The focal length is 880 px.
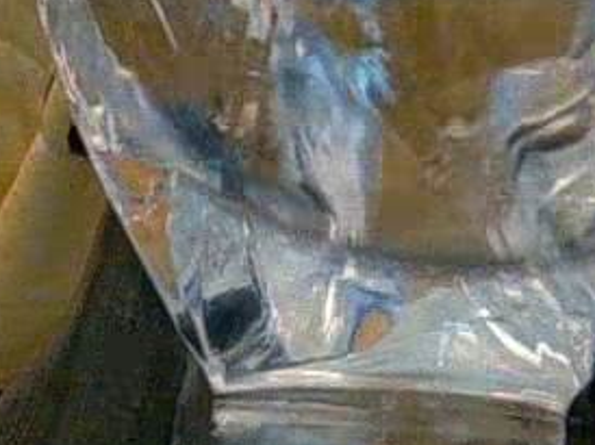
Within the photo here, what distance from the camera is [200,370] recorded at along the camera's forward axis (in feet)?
0.222

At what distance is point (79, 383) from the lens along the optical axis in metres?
0.064

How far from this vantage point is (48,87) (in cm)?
32.6

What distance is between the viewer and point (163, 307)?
6.9 cm

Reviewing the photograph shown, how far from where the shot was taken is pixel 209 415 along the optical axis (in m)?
0.067

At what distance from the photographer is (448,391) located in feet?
0.217

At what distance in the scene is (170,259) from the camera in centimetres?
6.9

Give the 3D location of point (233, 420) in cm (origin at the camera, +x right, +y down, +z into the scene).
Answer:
(-0.5, 1.4, 6.6)

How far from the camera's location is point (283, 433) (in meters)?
0.065

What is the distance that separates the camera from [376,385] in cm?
6.6
